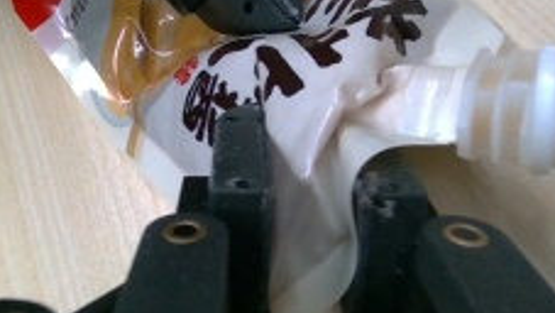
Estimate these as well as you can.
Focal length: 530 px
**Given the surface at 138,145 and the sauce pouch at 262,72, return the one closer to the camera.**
sauce pouch at 262,72

